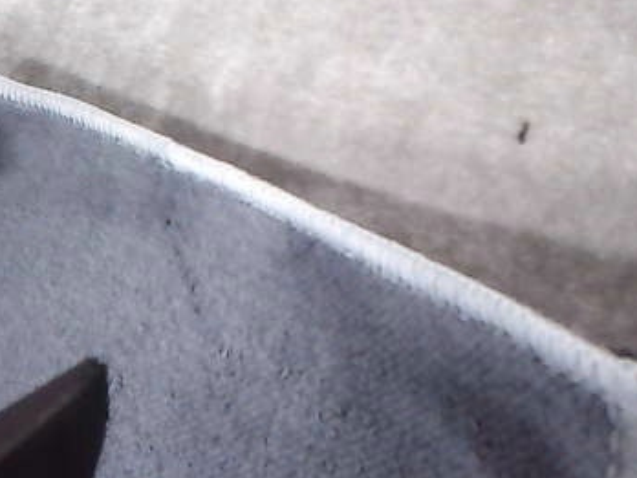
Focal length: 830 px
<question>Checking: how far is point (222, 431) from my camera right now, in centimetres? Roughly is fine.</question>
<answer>The z-distance from the camera to point (222, 431) is 17 centimetres.</answer>
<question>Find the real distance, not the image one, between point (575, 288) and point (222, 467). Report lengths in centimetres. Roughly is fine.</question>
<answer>Between point (575, 288) and point (222, 467), the distance is 8 centimetres.</answer>
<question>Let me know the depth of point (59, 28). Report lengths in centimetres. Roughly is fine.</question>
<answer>The range from the camera to point (59, 28) is 25 centimetres.</answer>
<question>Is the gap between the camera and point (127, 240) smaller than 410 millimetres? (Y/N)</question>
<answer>Y</answer>
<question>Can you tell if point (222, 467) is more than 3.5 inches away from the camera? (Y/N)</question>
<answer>Y</answer>
